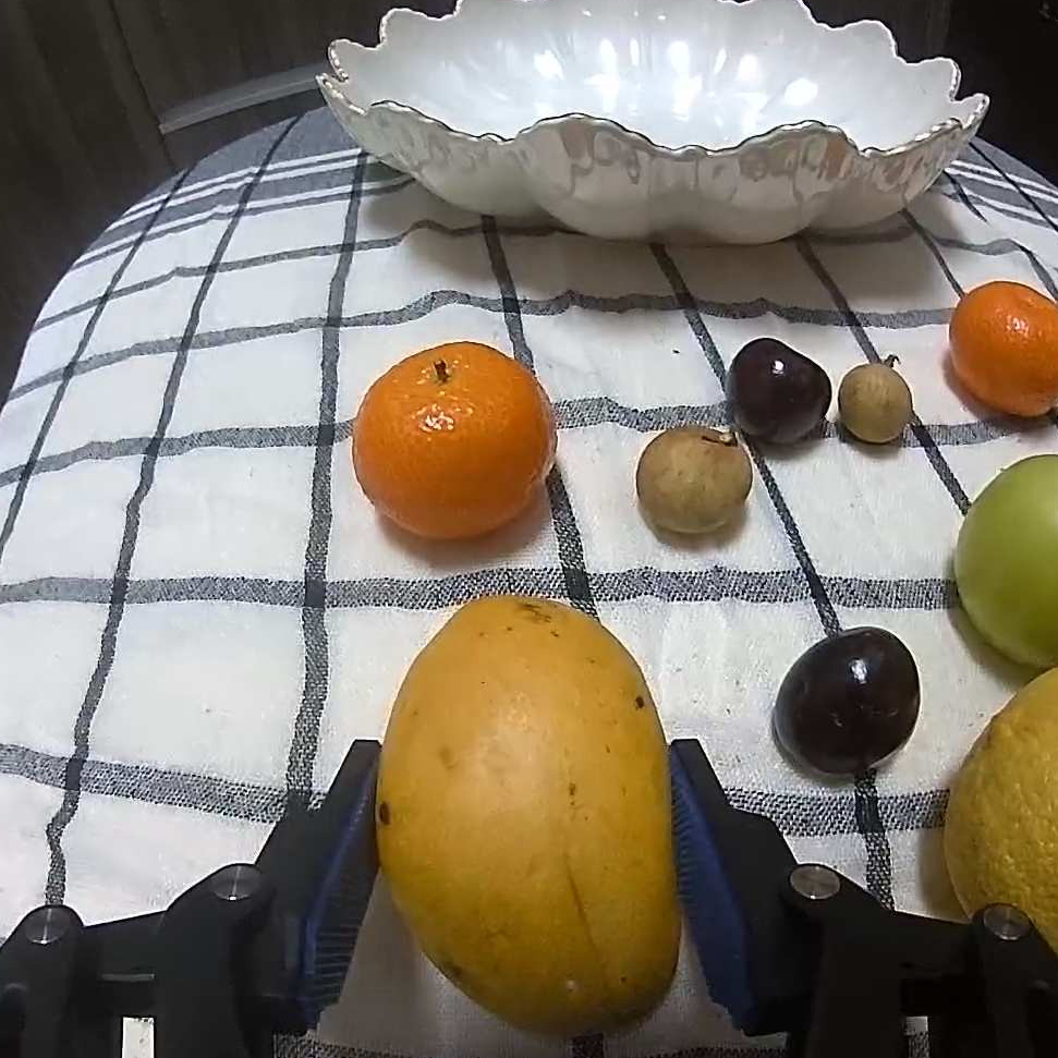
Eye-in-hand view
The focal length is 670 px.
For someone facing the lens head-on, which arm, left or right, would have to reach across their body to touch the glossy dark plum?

right

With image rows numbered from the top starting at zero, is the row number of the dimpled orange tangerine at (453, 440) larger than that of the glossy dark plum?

no

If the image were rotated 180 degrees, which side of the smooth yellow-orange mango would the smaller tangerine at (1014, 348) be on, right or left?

left

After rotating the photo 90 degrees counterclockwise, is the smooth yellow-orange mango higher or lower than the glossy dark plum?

lower

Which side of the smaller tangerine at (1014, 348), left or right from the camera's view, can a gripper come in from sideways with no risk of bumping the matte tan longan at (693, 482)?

right

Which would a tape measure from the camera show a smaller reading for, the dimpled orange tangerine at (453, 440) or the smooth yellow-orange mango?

the smooth yellow-orange mango

